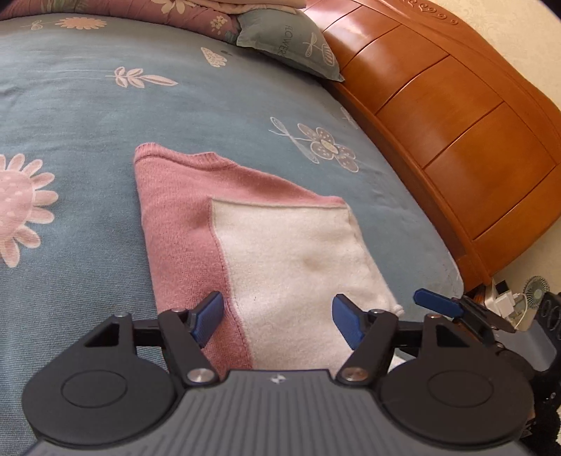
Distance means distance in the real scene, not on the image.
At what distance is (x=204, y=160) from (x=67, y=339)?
0.21 m

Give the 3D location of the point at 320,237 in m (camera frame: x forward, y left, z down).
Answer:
(0.259, -0.042, 0.001)

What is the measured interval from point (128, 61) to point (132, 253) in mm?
387

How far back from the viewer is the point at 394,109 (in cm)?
73.5

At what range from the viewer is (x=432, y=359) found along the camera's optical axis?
0.06 meters

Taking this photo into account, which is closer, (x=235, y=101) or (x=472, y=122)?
(x=235, y=101)

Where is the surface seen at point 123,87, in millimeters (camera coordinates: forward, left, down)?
(288, 226, -218)

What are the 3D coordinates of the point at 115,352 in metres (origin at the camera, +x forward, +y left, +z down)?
(0.061, 0.048, 0.034)

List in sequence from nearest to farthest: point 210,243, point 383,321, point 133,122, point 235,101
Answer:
point 383,321
point 210,243
point 133,122
point 235,101

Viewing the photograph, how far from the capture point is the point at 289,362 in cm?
15.7

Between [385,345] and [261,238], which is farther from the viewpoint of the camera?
[261,238]

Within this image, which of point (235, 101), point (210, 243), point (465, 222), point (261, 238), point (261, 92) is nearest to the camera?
point (210, 243)

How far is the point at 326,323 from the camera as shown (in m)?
0.19

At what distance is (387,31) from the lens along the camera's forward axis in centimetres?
72.5

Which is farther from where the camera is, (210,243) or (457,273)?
(457,273)

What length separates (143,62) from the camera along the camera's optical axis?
0.35m

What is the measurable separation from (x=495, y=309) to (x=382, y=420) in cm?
76.9

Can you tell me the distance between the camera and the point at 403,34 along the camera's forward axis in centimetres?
68.8

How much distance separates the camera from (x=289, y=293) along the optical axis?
193 millimetres

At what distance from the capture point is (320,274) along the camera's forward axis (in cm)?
22.7

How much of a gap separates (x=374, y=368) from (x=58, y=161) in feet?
0.94

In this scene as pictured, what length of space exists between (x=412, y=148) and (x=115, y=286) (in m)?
0.83

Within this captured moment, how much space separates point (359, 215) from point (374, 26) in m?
0.93
